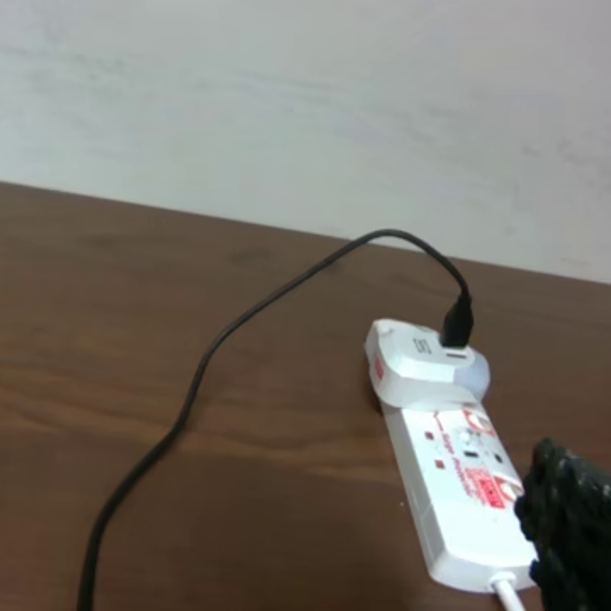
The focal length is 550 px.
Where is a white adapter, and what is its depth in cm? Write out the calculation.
Location: (430, 379)
Opposite edges: (402, 473), (500, 444)
Span in pixels = sqrt((500 - 402)^2 + (473 - 444)^2) = 102 px
Real span ≈ 6.3 cm
Distance from the camera = focal length * real span / span in pixels = 550 * 6.3 / 102 = 34.0 cm
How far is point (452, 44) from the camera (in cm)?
52.1
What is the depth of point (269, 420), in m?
0.351
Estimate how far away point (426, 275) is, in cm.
56.8
